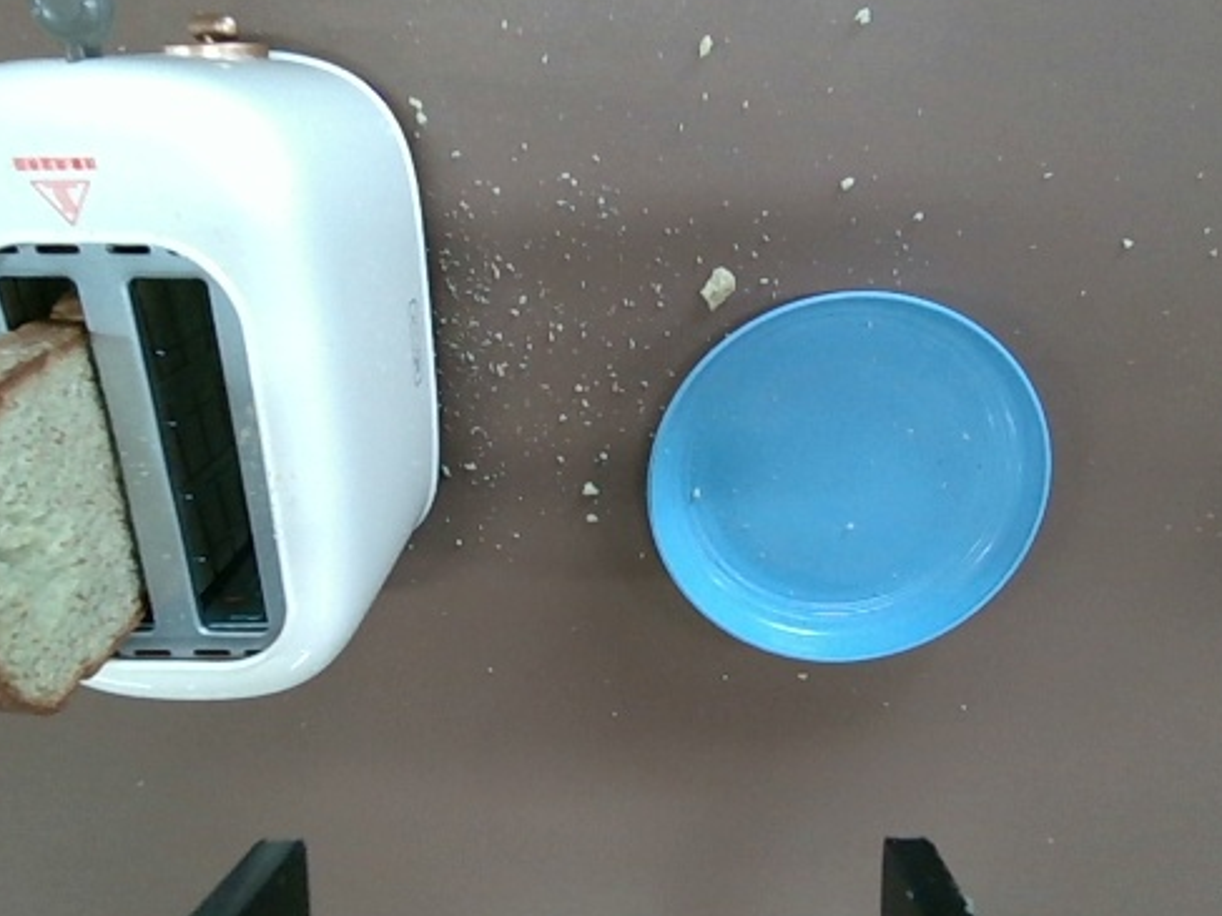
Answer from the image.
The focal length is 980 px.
Which half of the frame is the better place to drop a tool that must not touch the toaster, right or left?
Answer:
right
In a list sorted by decreasing x-coordinate, would an object exactly at the image centre come after or before the blue plate at (849,470)?
Answer:
after
Which half of the picture (right or left) would you mask so that the toaster disappears?
Answer:
left
